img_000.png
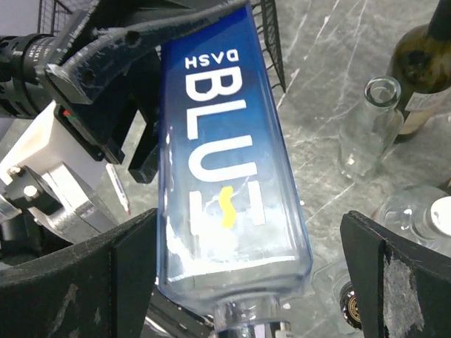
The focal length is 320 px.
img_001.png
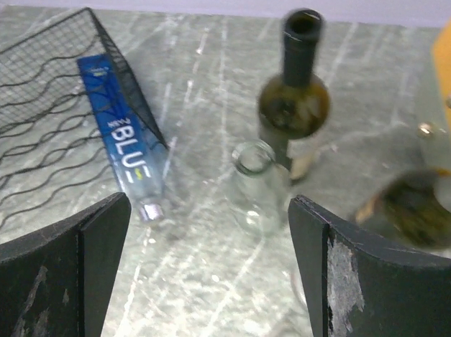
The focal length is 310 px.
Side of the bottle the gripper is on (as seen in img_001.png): left
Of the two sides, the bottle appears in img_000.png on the right.
